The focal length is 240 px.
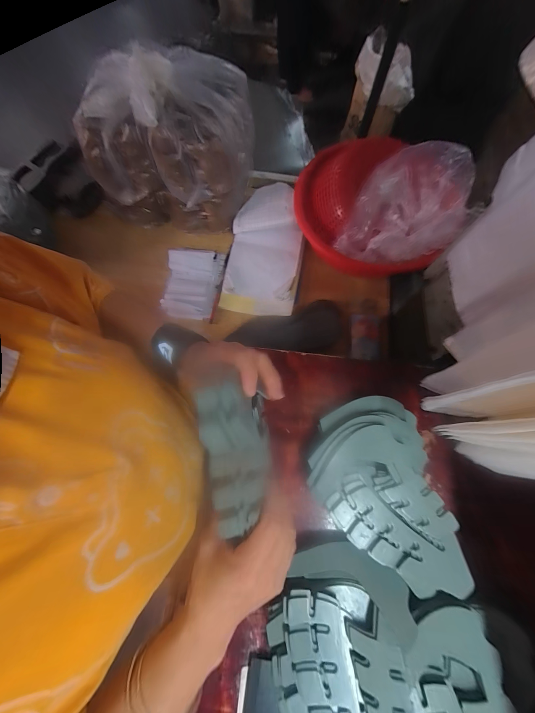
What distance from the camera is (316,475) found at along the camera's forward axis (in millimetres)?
307

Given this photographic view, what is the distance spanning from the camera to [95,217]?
729mm

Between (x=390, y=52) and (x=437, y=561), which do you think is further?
(x=390, y=52)

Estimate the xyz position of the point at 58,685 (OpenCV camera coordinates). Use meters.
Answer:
(-0.119, 0.188, 0.138)

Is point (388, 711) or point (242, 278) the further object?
point (242, 278)

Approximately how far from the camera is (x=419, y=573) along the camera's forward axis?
27.2 centimetres

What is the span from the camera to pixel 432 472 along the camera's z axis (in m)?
0.342

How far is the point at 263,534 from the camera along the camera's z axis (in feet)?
0.646

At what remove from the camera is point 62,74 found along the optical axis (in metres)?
0.561

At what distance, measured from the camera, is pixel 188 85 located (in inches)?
19.16

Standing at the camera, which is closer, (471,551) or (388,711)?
(388,711)

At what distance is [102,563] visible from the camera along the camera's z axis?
0.531 ft

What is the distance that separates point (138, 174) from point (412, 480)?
81.3cm

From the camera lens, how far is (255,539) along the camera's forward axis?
7.73 inches

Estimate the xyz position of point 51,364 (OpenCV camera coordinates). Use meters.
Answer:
(-0.163, 0.006, 0.183)

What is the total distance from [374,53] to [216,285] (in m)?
1.678

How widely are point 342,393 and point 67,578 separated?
1.111 ft

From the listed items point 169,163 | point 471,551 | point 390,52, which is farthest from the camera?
point 390,52

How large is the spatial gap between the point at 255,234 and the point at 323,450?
0.607 meters

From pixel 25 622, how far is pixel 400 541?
0.328 m

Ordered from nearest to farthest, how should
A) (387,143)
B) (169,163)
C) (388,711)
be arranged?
(388,711) < (387,143) < (169,163)

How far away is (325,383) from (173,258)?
53.8cm

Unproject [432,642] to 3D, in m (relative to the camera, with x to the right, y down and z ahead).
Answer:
(0.177, 0.307, 0.260)
